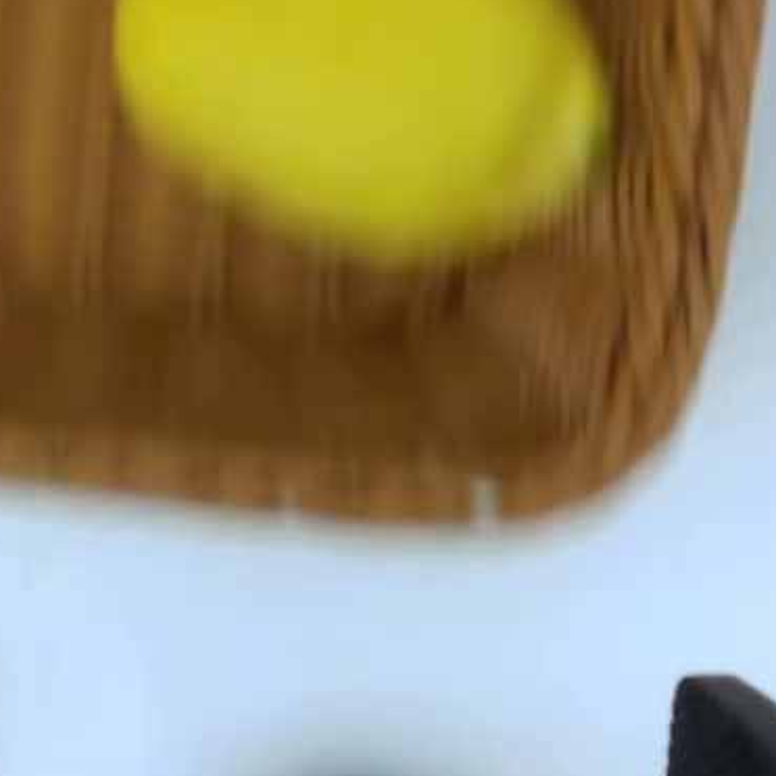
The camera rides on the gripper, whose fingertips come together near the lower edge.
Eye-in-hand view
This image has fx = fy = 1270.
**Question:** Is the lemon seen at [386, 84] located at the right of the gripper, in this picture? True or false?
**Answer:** true

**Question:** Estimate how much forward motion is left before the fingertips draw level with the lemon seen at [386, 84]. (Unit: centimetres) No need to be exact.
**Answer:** approx. 14 centimetres

